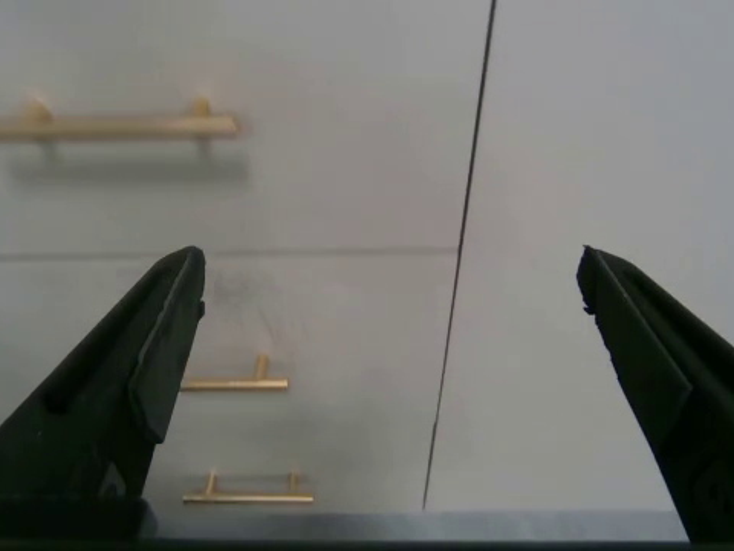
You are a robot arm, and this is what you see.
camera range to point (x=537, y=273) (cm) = 38
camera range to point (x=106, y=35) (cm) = 25
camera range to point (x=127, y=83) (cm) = 26
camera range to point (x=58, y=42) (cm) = 25
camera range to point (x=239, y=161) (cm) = 30
